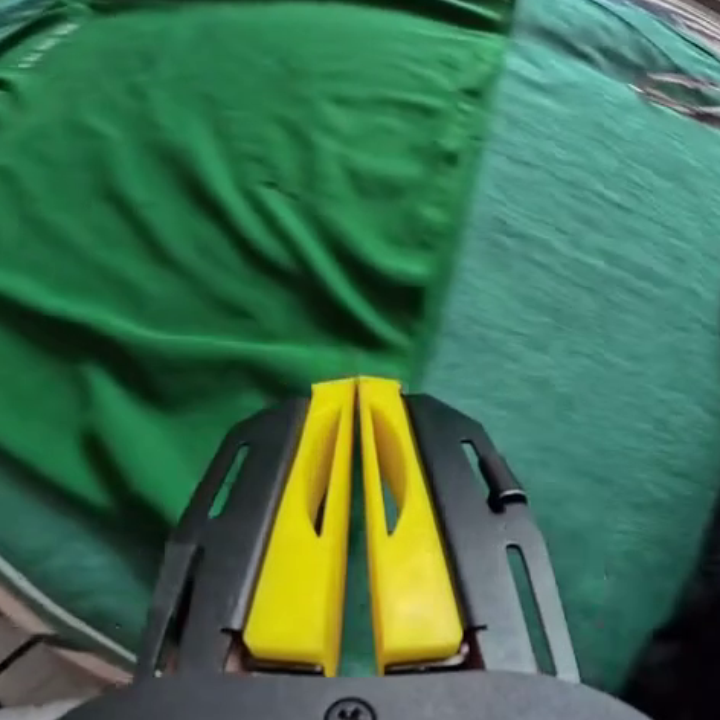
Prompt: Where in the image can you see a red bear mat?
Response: can't see any red bear mat

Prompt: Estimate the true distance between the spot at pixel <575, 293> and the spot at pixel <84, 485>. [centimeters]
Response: 34.5 cm

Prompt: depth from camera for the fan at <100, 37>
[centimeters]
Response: can't see any fan

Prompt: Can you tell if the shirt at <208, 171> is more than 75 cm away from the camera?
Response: no

